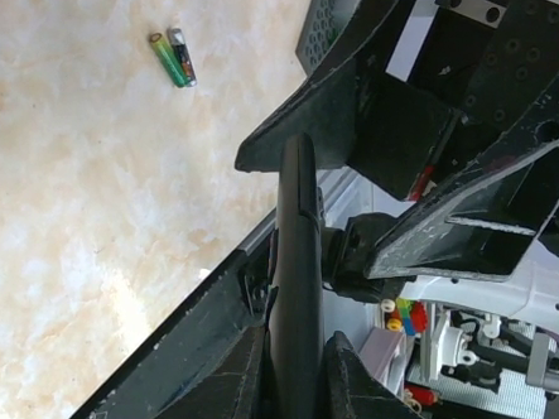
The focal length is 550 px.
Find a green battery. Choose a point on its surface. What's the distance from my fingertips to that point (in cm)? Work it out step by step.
Where the fingertips would meet: at (292, 345), depth ≈ 14.9 cm
Green battery: at (159, 43), depth ≈ 38.2 cm
Ahead = object depth − fingertip depth = 38.2 − 14.9 = 23.3 cm
Right of the fingertips ≈ -9.4 cm
Down from the fingertips ≈ -18.2 cm
Straight-line distance = √(ahead² + right² + down²) = √(23.3² + (-9.4)² + (-18.2)²) = 31.0 cm
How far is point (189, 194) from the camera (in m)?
0.457
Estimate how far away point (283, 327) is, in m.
0.122
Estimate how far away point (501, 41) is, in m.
0.223
